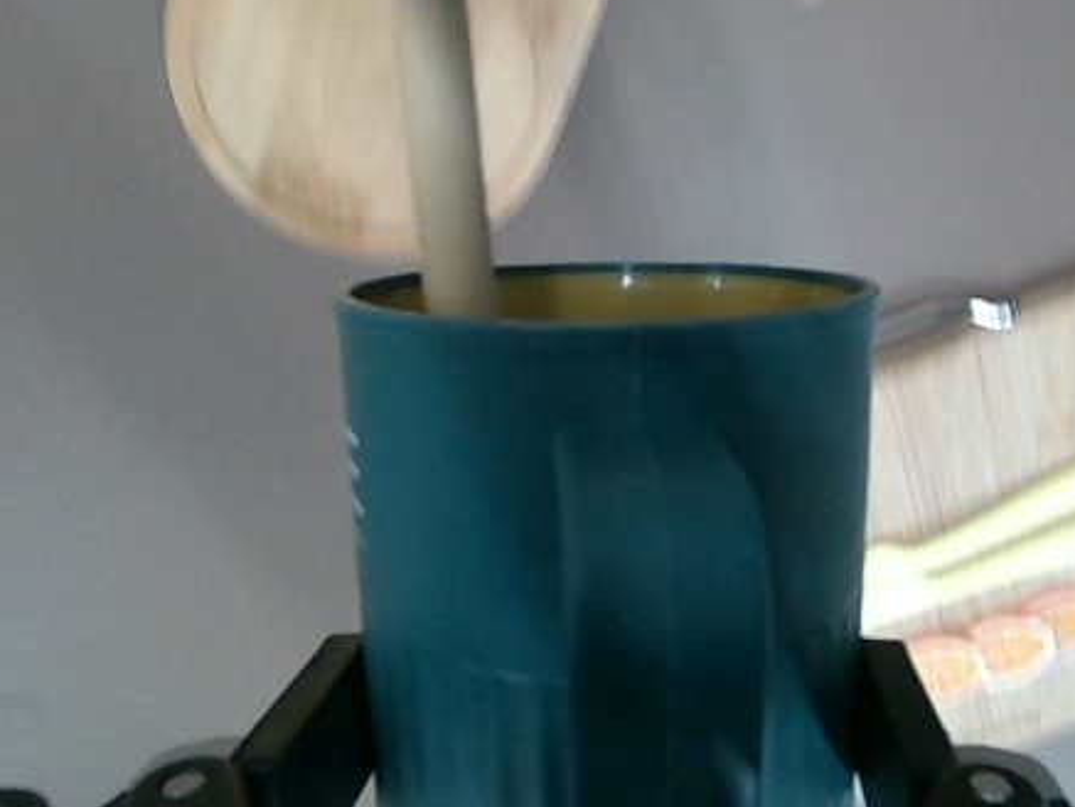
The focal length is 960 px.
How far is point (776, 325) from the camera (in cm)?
10.7
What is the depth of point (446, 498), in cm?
10.6
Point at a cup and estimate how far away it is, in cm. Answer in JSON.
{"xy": [606, 559], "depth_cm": 10.2}
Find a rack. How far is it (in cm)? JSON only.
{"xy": [350, 18], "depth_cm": 33.0}
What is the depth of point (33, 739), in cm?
50.3
